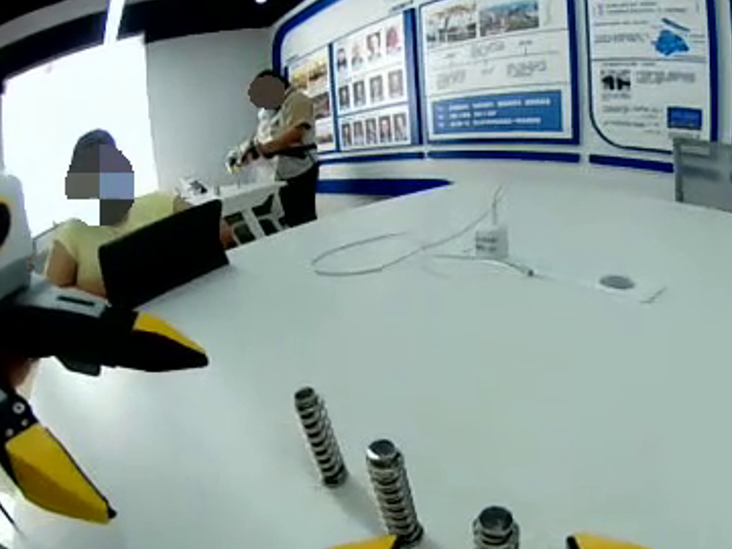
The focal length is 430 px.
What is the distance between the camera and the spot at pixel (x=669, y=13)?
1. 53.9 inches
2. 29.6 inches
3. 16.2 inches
1

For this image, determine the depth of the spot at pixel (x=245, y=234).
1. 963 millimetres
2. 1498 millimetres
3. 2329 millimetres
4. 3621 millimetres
3

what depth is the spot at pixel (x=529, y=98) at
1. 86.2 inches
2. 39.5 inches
1

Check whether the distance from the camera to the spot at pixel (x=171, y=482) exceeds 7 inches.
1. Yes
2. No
1

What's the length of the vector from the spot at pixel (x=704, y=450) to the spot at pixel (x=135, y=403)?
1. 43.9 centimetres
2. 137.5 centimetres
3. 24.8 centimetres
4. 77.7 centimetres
1

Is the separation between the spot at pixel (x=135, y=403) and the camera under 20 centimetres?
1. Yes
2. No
2

